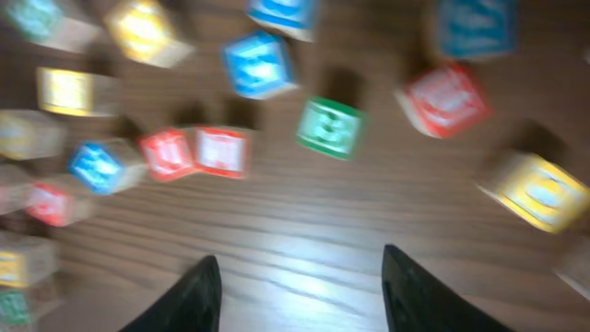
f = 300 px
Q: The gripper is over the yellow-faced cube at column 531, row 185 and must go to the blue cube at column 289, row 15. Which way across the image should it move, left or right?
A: Left.
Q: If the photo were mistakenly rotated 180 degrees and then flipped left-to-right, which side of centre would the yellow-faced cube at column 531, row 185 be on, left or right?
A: Right.
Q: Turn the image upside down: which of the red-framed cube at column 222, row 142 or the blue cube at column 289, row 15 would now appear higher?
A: The red-framed cube.
